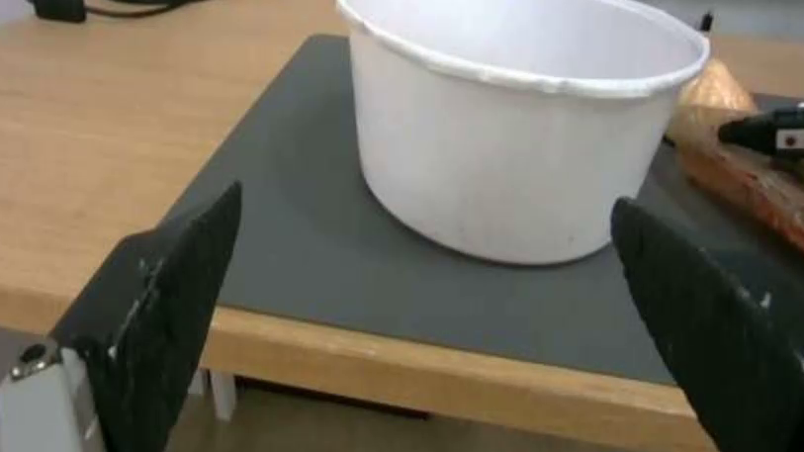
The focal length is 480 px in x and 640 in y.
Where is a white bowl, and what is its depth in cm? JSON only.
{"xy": [517, 94], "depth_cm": 22.5}
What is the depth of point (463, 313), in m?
0.25
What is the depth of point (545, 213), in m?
0.26
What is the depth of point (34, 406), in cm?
6.8
